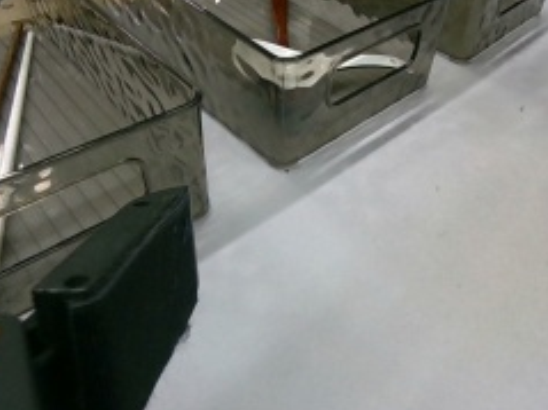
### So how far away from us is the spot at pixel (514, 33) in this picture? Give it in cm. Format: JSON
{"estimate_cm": 41.7}

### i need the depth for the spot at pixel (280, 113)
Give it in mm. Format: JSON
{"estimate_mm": 266}

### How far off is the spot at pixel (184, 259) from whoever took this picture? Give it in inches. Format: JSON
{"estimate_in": 3.7}

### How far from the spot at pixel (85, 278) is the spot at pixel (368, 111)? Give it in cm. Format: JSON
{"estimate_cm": 27.5}

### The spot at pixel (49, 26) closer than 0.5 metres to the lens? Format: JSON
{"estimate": true}

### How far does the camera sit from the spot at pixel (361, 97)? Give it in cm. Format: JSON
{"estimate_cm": 30.4}

